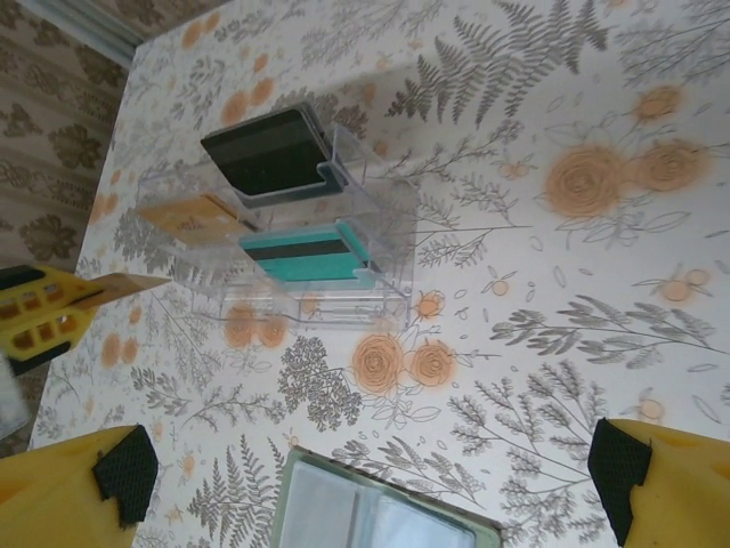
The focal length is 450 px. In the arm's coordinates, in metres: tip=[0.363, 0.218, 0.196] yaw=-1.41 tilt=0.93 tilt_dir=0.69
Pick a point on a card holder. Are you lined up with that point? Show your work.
Card holder: pixel (343, 520)
Where the gripper would land, going straight down: (560, 427)
Offset right in the image ≈ -0.140 m
Offset up in the image ≈ -0.055 m
Image right, in the arm's axes = (cos(yaw), sin(yaw)) = (cos(-1.41), sin(-1.41)) = (0.160, -0.987)
Image up, in the arm's axes = (-sin(yaw), cos(yaw)) = (0.987, 0.160)
Move = offset right * image right + offset up * image up = -0.140 * (0.160, -0.987) + (-0.055) * (0.987, 0.160) = (-0.077, 0.129) m
Target = tip + move = (0.363, 0.218) + (-0.077, 0.129) = (0.286, 0.347) m
Length of the move = sqrt((-0.077)^2 + 0.129^2) = 0.150 m
Lined up (within 0.02 m)? 0.150 >= 0.02, so no
